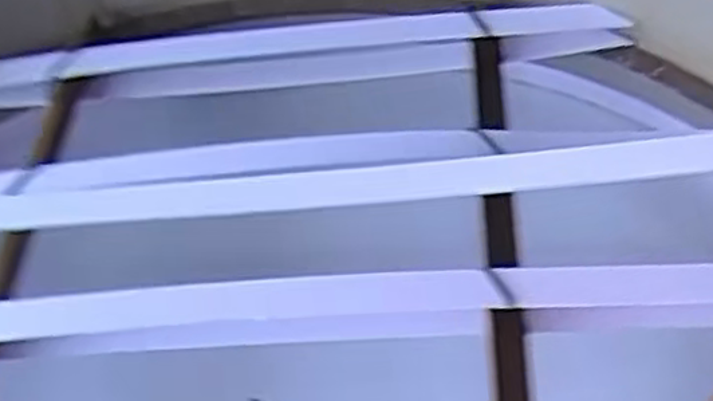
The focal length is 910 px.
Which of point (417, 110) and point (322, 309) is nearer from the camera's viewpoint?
point (322, 309)

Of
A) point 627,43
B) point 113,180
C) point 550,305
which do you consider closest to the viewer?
point 550,305

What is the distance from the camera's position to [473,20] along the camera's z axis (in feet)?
2.220

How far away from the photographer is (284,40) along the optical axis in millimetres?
699

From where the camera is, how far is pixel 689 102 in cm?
64.5

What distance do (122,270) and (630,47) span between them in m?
0.407

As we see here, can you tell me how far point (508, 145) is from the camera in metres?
0.609

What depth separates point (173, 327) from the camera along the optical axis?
0.548 m

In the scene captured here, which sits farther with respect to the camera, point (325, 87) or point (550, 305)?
point (325, 87)

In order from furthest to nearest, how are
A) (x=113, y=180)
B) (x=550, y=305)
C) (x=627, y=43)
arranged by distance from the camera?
(x=627, y=43), (x=113, y=180), (x=550, y=305)

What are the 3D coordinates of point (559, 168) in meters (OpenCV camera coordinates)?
(0.123, -0.019, 0.545)

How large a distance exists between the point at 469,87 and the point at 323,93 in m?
0.114

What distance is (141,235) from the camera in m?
0.609

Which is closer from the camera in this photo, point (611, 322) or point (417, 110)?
point (611, 322)

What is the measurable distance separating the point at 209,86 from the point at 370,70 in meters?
0.124

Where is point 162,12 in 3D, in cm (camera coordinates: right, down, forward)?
(-16.0, -15.5, 77.9)

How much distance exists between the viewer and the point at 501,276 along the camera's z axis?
1.734 feet

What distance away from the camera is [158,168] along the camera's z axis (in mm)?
617

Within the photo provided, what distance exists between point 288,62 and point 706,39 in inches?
12.01

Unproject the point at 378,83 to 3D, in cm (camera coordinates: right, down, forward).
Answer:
(1.8, -9.0, 71.0)

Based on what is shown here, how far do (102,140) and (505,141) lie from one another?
0.328 m

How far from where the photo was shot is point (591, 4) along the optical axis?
67.6 centimetres

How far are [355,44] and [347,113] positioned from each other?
60 millimetres
